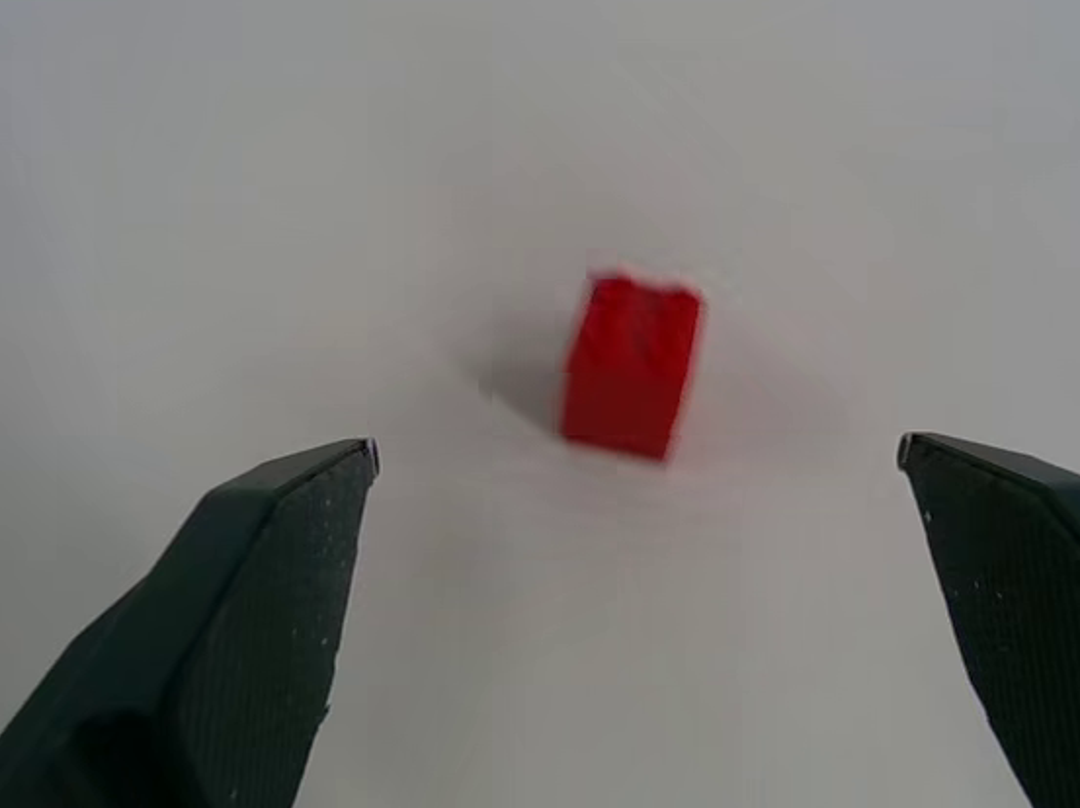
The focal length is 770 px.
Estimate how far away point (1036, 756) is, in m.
0.072
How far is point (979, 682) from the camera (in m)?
0.084
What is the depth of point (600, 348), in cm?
18.4
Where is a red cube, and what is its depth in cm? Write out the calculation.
Pixel: (631, 365)
Opposite edges: (606, 449), (650, 283)
Apparent size = sqrt((650 - 606)**2 + (449 - 283)**2) = 172 px
Actual size ~ 4.4 cm
Distance = focal length * actual size / apparent size = 770 * 4.4 / 172 = 19.7 cm
